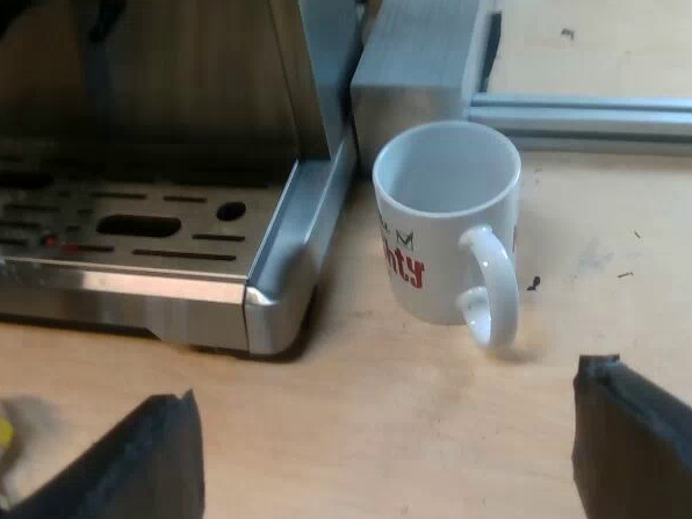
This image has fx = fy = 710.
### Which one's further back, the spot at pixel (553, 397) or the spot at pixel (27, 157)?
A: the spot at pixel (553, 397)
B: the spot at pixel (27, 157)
B

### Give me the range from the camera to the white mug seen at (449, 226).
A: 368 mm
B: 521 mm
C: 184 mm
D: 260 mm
A

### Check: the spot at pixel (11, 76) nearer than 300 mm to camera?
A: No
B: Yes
A

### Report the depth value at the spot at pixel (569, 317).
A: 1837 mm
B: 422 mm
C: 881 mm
B

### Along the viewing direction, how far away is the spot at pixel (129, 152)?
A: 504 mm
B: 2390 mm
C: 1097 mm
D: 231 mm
A

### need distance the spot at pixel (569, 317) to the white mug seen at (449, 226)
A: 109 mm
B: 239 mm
A

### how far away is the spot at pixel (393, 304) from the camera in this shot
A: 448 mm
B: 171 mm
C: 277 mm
A

